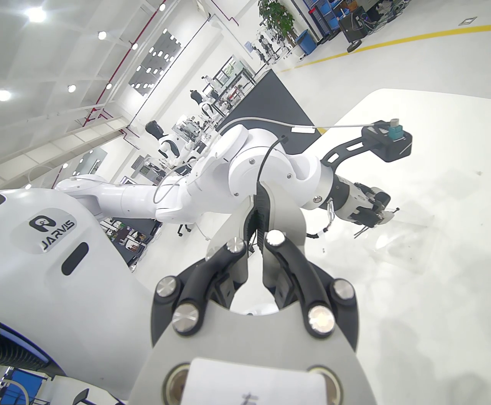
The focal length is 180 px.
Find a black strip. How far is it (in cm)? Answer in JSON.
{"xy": [81, 251], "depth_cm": 30.8}
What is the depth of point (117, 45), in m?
4.28
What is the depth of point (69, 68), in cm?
349.8
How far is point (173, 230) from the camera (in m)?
3.51
